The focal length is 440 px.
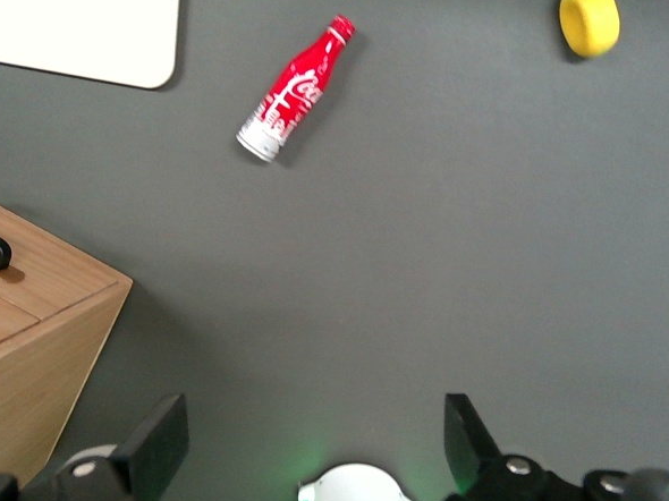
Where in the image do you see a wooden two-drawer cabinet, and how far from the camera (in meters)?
(27, 342), 0.417 meters

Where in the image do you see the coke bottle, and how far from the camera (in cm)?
[296, 91], 50.4 cm

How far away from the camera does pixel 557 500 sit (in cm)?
9.0

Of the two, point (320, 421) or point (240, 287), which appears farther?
point (320, 421)

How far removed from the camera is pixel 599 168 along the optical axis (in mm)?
552

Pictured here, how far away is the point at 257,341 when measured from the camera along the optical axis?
2.092 feet

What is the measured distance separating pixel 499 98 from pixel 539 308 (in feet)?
0.951

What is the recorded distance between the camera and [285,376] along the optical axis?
65.0 cm

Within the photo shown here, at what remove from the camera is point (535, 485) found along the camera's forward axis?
0.088 meters

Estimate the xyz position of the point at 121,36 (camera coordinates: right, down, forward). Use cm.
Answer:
(-26.5, -26.7, 54.3)

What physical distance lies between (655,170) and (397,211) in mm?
332

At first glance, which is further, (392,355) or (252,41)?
(392,355)

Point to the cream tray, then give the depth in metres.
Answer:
(73, 31), 0.545 metres

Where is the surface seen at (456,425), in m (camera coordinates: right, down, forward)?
(0.034, 0.049, 0.120)

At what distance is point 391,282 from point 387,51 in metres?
0.298

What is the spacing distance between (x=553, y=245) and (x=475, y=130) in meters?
0.187

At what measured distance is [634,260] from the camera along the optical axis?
0.579 metres

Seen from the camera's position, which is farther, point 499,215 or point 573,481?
point 573,481

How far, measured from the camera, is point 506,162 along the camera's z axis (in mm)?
557

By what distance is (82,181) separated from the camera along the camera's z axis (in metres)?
0.592
